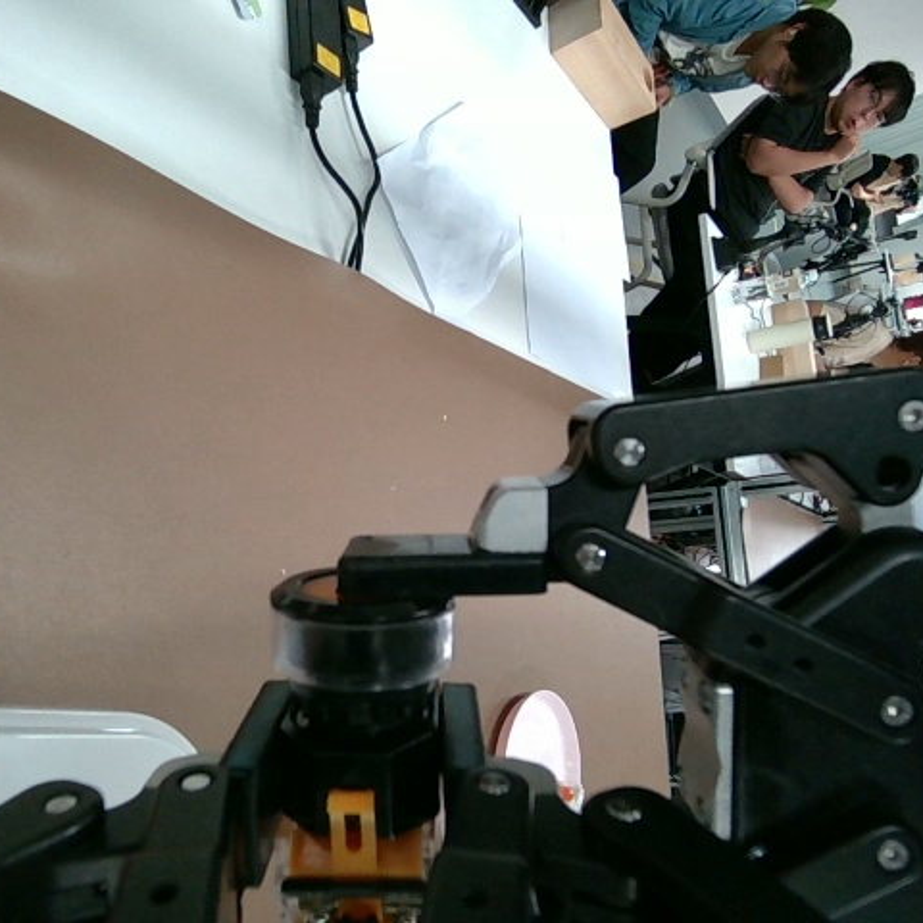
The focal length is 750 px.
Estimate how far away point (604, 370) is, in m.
1.193
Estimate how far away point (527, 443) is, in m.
0.936
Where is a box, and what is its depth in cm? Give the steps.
Pixel: (595, 49)
Endpoints: (570, 76), (632, 38)
Span in the image = sqrt((632 - 570)^2 + (76 - 38)^2) = 73 px
True span: about 11.7 cm
Depth = focal length * true span / span in the image = 750 * 11.7 / 73 = 120.2 cm
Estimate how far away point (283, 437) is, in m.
0.605
